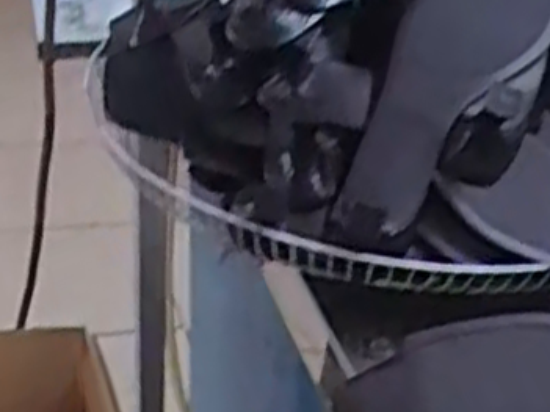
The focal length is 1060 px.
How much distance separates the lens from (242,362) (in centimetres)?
133.9

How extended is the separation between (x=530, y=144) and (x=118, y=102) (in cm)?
36.6

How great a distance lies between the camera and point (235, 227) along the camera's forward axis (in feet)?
1.993

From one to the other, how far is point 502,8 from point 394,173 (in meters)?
0.116

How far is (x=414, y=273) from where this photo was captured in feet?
1.943

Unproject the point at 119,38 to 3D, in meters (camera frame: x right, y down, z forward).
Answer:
(-0.115, -0.123, 0.779)

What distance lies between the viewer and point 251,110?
0.684 meters

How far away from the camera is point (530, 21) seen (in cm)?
63.8

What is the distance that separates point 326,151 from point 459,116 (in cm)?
7.7

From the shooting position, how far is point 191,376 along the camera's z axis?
4.527 feet

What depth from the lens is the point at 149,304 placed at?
1.054 metres

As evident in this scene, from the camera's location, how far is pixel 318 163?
2.042 ft

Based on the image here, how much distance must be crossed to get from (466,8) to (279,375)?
76.8cm

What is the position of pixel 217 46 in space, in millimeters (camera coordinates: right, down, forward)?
(-35, -96, 640)

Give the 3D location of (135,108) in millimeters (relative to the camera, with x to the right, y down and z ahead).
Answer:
(-122, -85, 924)

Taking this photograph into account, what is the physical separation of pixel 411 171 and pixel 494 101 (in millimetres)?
59

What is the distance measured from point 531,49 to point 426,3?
66 mm

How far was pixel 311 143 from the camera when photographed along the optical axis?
24.37 inches
